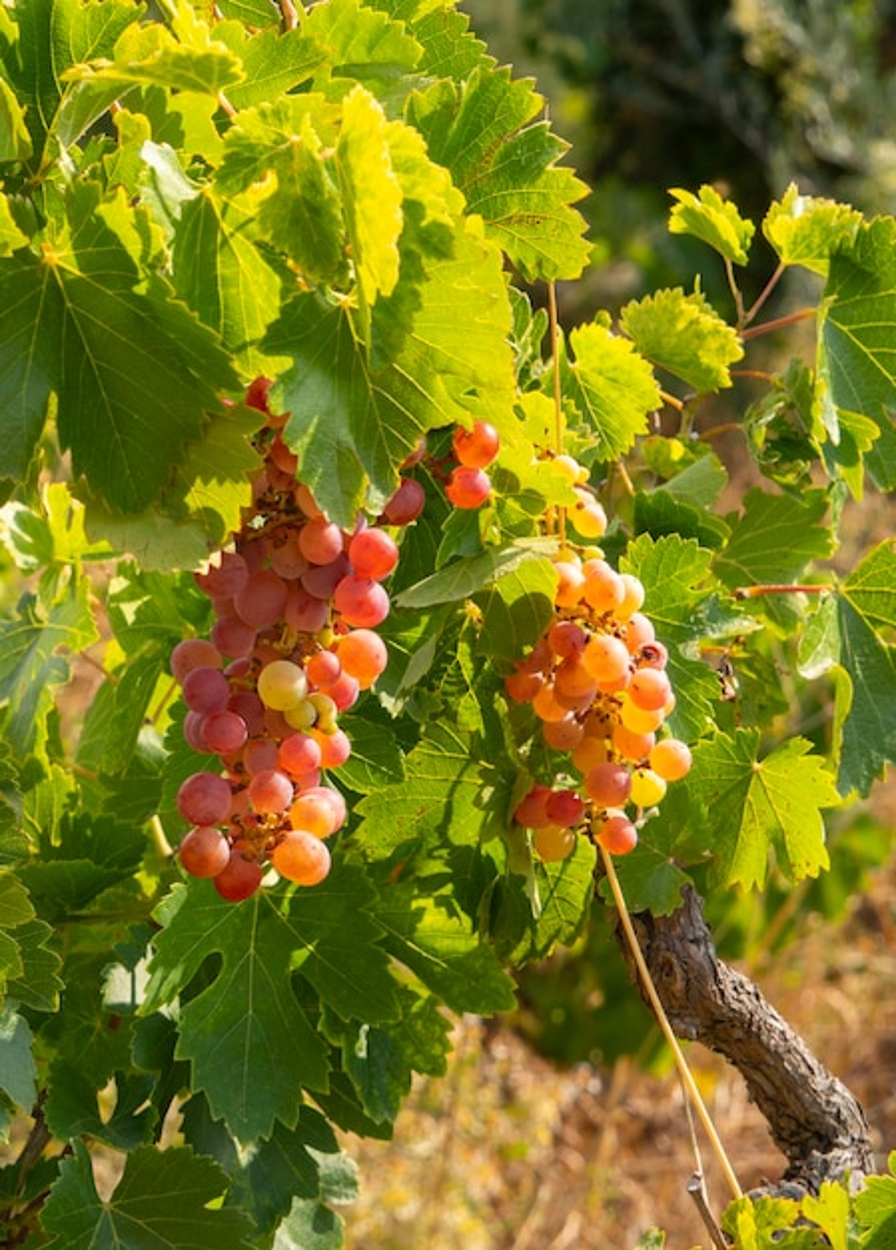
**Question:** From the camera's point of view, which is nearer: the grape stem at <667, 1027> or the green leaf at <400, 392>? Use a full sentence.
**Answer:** Of the green leaf at <400, 392> and the grape stem at <667, 1027>, the one nearer the lens is the green leaf.

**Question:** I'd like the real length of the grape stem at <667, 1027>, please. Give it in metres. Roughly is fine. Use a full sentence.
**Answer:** The true length of the grape stem at <667, 1027>, not its pixel size, is 0.14 m.

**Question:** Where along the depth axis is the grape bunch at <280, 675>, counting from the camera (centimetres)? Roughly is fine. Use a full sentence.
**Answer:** The range from the camera to the grape bunch at <280, 675> is 79 cm.

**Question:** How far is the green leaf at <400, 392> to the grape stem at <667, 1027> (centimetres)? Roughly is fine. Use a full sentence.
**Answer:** In the real scene, the green leaf at <400, 392> and the grape stem at <667, 1027> are separated by 29 cm, point to point.

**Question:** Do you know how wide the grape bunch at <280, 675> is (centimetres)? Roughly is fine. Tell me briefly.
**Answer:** Measured across, the grape bunch at <280, 675> comes to 6 cm.

